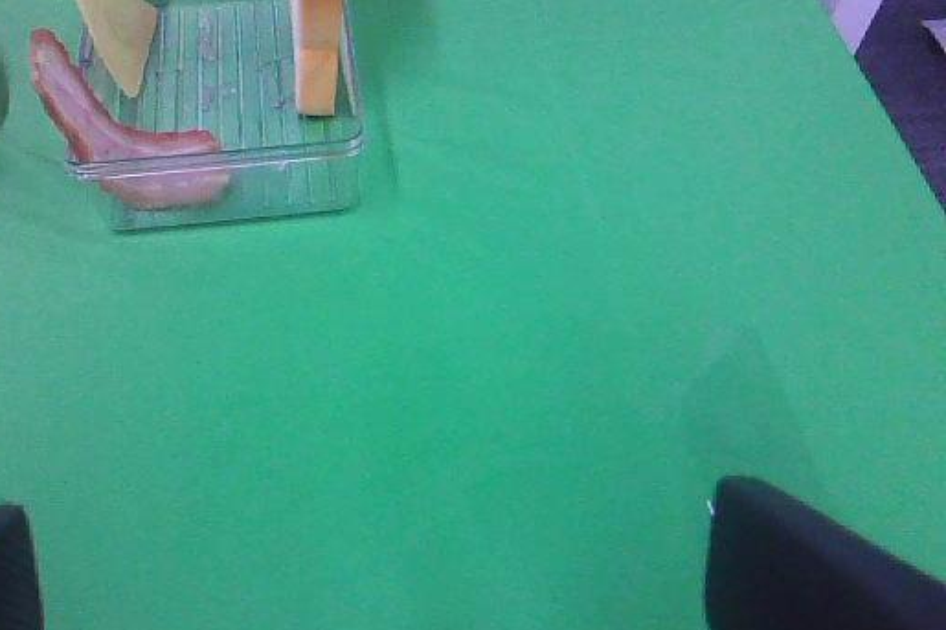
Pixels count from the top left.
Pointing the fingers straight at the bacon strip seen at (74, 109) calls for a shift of 0.119 meters left and 0.012 meters up.
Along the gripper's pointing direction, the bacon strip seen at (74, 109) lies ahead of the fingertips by 0.314 meters.
